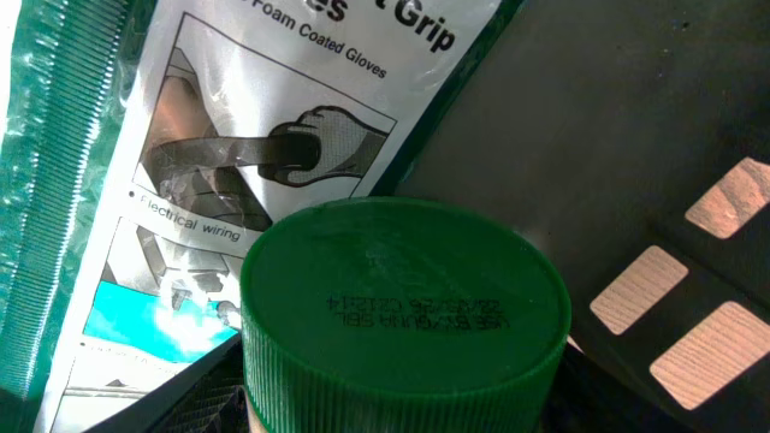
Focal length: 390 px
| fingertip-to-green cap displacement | 4 millimetres right, 27 millimetres up, 16 millimetres back |
